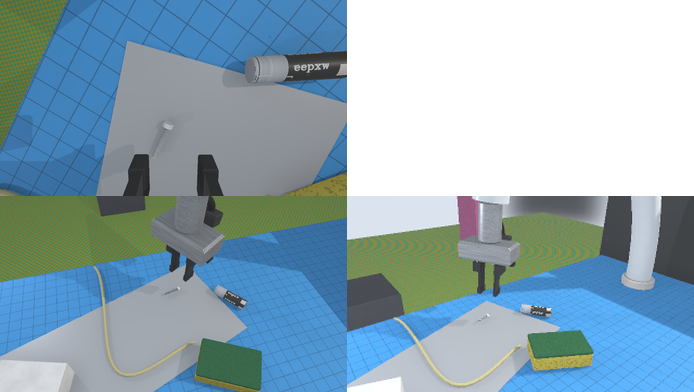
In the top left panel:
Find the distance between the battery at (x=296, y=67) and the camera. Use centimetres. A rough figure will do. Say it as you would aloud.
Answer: twelve centimetres
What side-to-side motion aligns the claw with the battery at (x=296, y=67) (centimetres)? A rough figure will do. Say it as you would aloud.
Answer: nine centimetres right
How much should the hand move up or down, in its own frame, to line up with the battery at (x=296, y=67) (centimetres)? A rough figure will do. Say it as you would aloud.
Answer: six centimetres up
